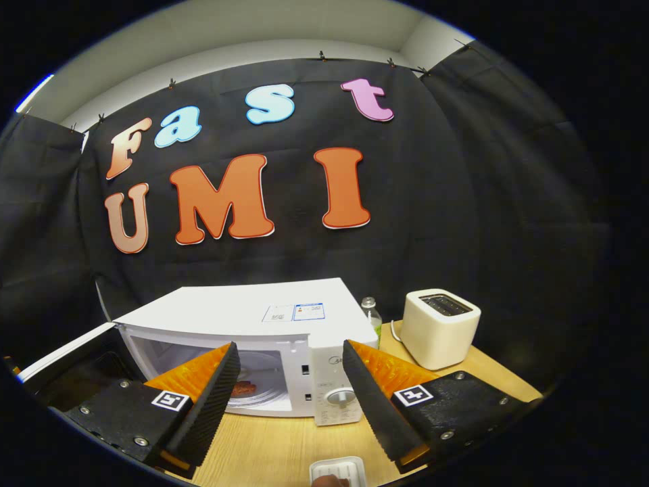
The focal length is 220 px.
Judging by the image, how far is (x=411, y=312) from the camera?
512 millimetres

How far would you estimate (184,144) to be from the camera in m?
0.61

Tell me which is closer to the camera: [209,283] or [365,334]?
[365,334]

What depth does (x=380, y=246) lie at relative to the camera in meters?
0.71

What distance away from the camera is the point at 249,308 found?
1.141 ft

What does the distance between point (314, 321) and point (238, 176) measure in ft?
1.94

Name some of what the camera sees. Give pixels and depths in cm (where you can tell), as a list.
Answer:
- microwave oven [257,338]: 23.9 cm
- glass turntable [264,389]
- white tray [337,470]
- cream toaster [439,328]: 36.7 cm
- bottle [370,312]
- control dial [341,397]: 21.2 cm

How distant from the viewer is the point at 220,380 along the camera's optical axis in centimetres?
8.8

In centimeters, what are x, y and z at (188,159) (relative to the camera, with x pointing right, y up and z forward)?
(-47.8, 36.0, 61.8)

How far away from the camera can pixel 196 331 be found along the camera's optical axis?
9.39 inches

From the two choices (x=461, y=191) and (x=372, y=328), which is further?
(x=461, y=191)

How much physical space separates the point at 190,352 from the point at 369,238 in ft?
2.16

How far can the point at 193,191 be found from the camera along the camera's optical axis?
0.63 m

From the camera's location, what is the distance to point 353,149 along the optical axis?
68.6cm

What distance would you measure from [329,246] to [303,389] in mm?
510

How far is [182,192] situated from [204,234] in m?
0.20

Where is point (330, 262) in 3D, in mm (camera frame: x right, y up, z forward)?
(22, -68, 699)

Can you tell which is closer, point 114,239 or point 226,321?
point 226,321
